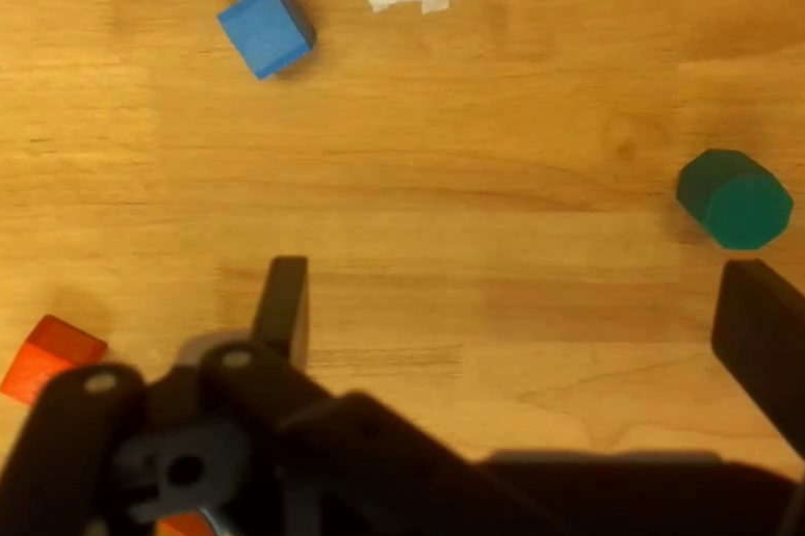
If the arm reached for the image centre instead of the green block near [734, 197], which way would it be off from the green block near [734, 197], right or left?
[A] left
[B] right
[A] left
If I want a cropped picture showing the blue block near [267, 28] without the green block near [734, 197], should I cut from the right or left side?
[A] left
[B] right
[B] right
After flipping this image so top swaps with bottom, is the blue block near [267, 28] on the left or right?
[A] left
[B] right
[A] left
